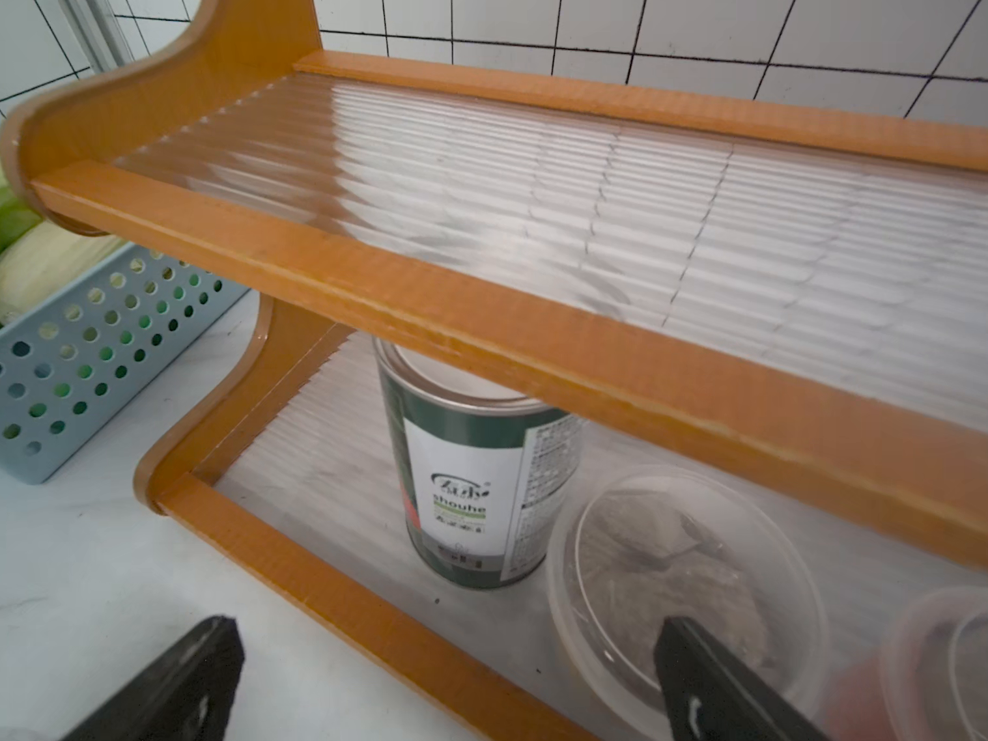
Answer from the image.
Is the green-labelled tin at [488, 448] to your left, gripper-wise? no
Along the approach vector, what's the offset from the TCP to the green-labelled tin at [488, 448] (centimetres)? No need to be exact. Still 4 centimetres.
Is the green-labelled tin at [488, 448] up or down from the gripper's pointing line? Move up.
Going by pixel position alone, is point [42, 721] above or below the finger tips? Point [42, 721] appears below the finger tips in the picture.
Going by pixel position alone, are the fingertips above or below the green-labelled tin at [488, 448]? In the 2D image, the fingertips are below the green-labelled tin at [488, 448].
